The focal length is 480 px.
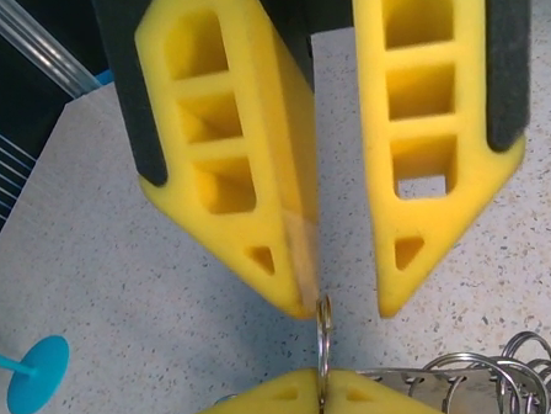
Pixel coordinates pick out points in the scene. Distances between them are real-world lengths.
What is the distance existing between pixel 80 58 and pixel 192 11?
2.783 feet

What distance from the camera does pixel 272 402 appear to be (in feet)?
0.25

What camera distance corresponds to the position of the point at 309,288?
0.09 m

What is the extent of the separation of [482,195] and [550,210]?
0.24 metres

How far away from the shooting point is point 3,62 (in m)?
0.76

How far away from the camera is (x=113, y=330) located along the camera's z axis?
0.43 meters

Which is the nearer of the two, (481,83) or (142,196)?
(481,83)

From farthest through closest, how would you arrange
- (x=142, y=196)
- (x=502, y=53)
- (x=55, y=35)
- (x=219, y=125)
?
(x=55, y=35) > (x=142, y=196) > (x=219, y=125) > (x=502, y=53)

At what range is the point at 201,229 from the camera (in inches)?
3.43

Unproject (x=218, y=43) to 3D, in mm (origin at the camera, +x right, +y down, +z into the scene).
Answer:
(-10, -28, 86)

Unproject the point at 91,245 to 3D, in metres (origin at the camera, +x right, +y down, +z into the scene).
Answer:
(-0.198, 0.042, 0.534)

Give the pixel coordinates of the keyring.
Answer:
(324, 328)

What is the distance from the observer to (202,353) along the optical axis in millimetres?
365

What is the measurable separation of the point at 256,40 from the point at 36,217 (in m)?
0.64

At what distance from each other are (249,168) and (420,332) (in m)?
0.23

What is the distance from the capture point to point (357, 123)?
1.372ft

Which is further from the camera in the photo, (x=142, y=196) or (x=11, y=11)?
(x=11, y=11)

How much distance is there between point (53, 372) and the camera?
17.41 inches
